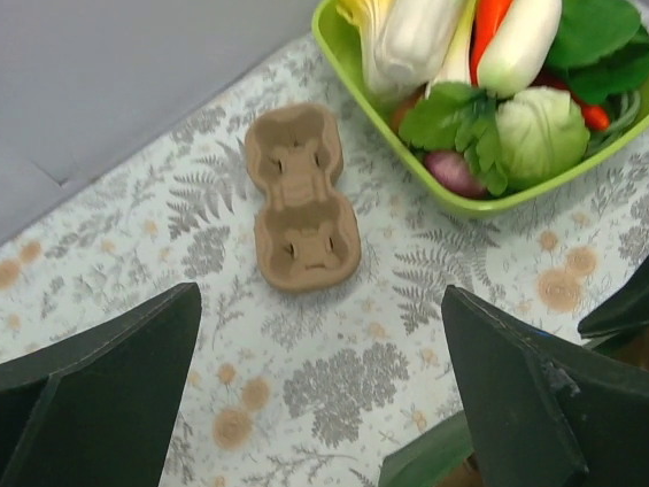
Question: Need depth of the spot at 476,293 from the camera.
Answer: 0.477 m

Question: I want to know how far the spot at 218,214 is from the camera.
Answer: 0.553 m

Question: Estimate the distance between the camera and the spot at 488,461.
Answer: 0.109 m

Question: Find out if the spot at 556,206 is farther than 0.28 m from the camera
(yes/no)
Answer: Yes

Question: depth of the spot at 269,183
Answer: 0.498 m

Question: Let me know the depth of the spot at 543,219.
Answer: 0.496 m

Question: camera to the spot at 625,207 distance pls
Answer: 0.489 m

